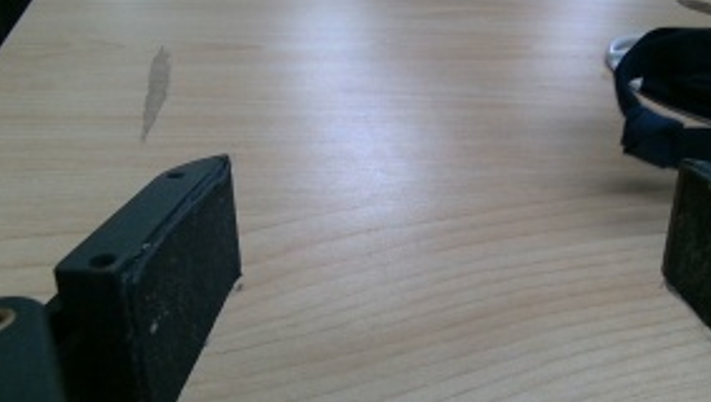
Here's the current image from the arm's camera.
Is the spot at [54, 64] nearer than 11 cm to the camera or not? no
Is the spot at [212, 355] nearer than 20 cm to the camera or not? yes
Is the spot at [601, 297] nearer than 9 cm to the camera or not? no
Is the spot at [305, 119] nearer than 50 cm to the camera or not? yes
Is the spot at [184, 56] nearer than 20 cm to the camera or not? no
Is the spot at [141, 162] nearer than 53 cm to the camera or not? yes
